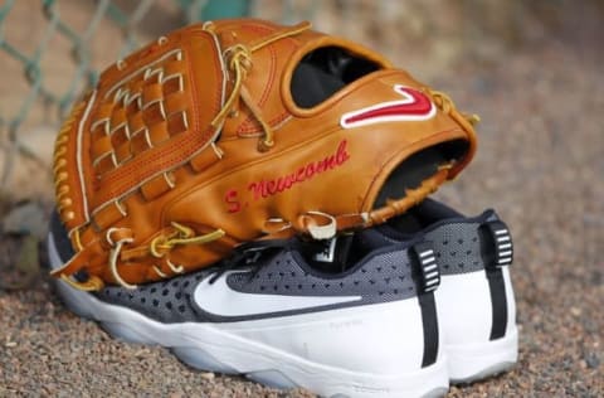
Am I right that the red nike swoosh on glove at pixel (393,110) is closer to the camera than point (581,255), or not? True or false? True.
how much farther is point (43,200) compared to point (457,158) Approximately 230 millimetres.
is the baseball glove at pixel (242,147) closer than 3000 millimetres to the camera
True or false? True.
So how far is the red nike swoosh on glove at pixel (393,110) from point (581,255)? ~399 millimetres
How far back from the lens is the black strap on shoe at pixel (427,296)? It's roughly 1123 millimetres from the lens.
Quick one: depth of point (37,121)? About 1526 millimetres from the camera.
